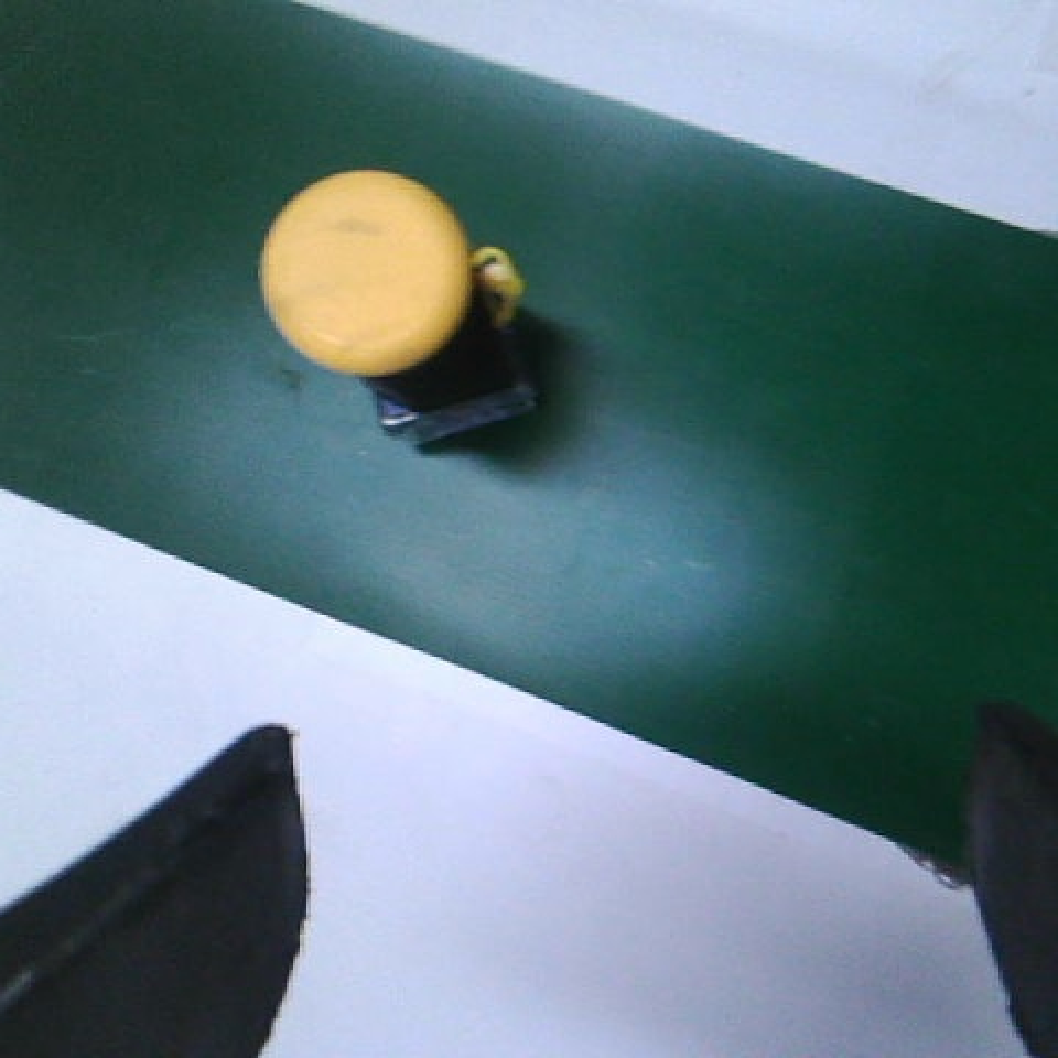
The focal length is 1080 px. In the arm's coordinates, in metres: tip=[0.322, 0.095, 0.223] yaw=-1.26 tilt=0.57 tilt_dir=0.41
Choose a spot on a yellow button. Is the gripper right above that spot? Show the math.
Yellow button: pixel (366, 276)
Where the gripper would land: (690, 764)
Error right in the image: about -0.050 m
Error up in the image: about 0.083 m
Image right, in the arm's axes = (cos(yaw), sin(yaw)) = (cos(-1.26), sin(-1.26)) = (0.306, -0.952)
Image up, in the arm's axes = (-sin(yaw), cos(yaw)) = (0.952, 0.306)
Move = error right * image right + error up * image up = -0.050 * (0.306, -0.952) + 0.083 * (0.952, 0.306) = (0.064, 0.073) m
Target = tip + move = (0.322, 0.095) + (0.064, 0.073) = (0.386, 0.168) m
Distance to move = sqrt(0.064^2 + 0.073^2) = 0.097 m
Lined up (within 0.02 m)? 0.097 >= 0.02, so no
